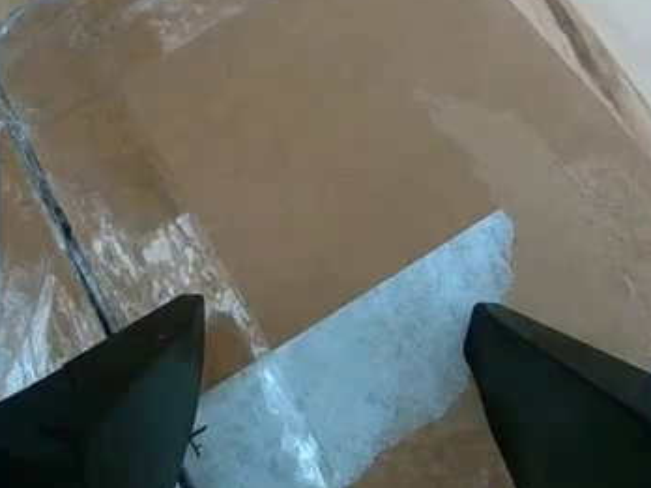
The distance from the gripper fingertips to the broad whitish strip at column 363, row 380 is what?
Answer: 0.9 centimetres
